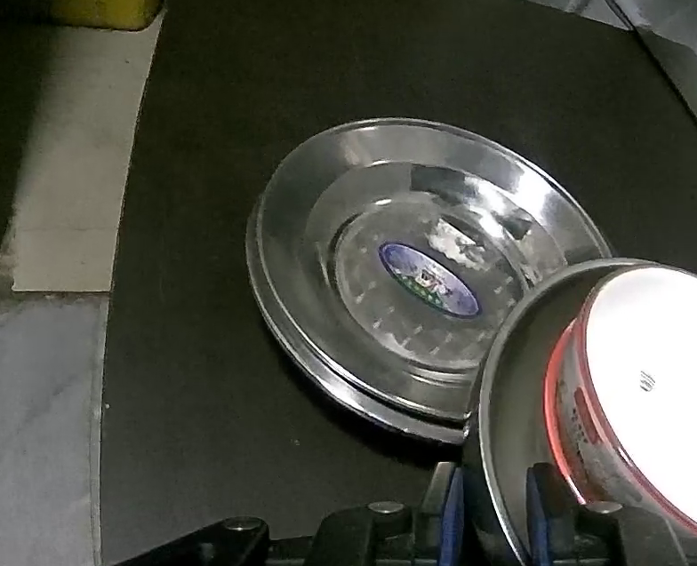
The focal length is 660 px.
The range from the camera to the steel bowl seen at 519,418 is 15.4 centimeters.
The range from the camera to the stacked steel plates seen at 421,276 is 28.6 centimeters.
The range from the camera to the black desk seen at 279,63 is 38.4 centimeters.
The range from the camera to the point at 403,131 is 31.1 centimeters.
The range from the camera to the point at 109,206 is 128.8 centimeters.
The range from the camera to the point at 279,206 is 26.5 centimeters.
